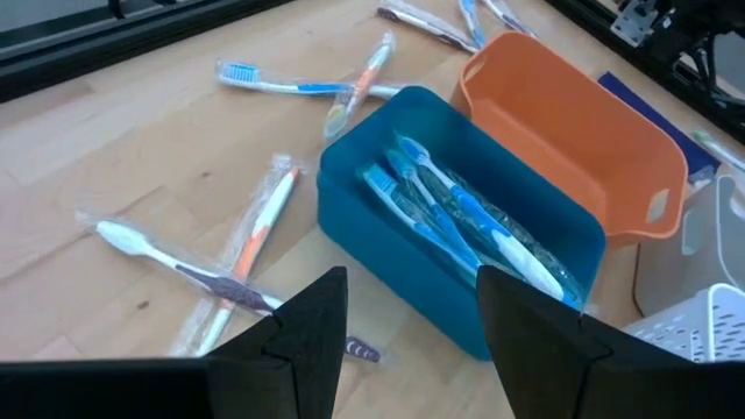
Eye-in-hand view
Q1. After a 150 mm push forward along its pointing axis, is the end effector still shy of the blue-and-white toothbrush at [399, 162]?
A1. Yes

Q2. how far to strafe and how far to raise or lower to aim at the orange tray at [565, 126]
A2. Right 183 mm, then up 8 mm

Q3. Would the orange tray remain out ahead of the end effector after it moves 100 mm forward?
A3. Yes

